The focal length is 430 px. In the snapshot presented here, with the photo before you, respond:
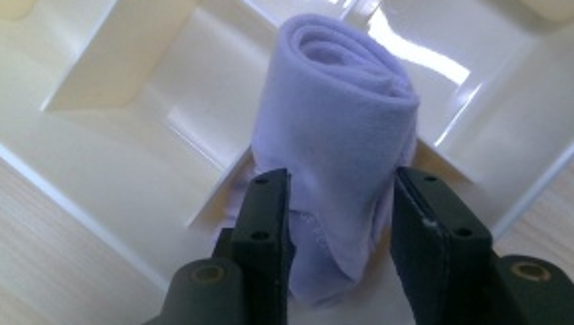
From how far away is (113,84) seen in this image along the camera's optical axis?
6.21 inches

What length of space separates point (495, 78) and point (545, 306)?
0.12 m

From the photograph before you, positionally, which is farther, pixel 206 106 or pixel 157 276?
pixel 206 106

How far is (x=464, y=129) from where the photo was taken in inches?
6.28

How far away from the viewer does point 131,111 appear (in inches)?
6.96

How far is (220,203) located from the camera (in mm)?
132

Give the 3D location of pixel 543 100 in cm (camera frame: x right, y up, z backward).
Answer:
(7.1, 1.7, -11.6)

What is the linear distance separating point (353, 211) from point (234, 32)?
103 millimetres

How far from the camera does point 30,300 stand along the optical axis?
201 mm

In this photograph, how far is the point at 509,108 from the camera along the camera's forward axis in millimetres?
138

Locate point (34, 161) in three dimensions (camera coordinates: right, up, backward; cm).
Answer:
(-6.3, 0.0, -10.9)

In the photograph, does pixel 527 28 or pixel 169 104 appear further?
pixel 169 104

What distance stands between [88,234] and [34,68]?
0.07 meters

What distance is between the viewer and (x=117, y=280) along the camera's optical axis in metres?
0.19

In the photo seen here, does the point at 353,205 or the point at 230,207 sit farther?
the point at 230,207

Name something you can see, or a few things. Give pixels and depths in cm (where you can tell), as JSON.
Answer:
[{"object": "rolled lavender cloth", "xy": [343, 109]}, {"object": "white divided box", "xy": [97, 165], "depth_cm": 12.7}]

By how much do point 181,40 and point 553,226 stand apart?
0.532 ft

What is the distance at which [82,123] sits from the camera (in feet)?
0.47
